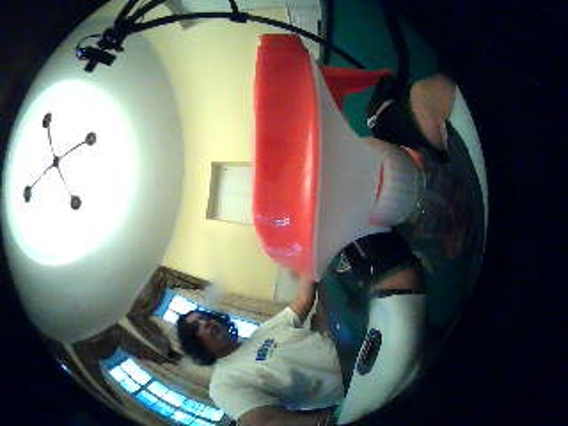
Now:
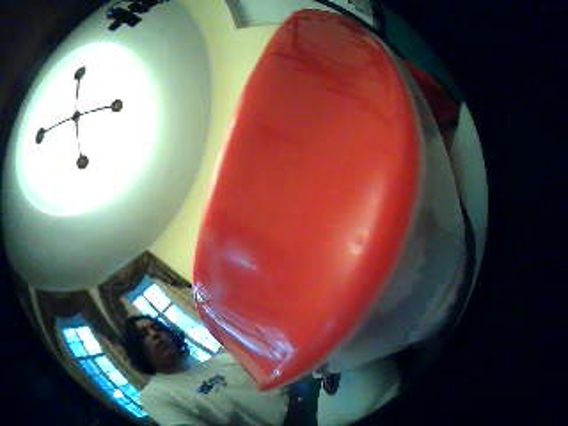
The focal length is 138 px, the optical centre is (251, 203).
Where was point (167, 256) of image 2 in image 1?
[180, 264]
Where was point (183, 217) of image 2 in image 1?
[183, 223]
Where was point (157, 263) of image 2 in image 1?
[173, 274]
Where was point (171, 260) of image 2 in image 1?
[185, 265]
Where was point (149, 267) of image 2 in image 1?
[167, 280]
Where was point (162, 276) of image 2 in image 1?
[182, 284]
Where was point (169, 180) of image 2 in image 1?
[160, 192]
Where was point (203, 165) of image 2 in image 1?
[187, 169]
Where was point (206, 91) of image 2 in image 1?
[170, 97]
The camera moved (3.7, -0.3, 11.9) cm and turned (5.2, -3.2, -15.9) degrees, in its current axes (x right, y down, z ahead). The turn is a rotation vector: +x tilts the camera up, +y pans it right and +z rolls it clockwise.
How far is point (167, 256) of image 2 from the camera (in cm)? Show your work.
Same point in image 1: (180, 264)
Lens distortion: too large to triangulate
Estimated depth ≈ 268.4 cm
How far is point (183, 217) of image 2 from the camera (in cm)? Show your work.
Same point in image 1: (183, 223)
Lens distortion: small
With the camera's turn undone = (183, 223) rotated by (-5.2, 3.2, 15.9) degrees = (187, 217)
Parallax in x = 187 - 183 = 4 px, too small to triangulate
Estimated depth ≈ 322.3 cm
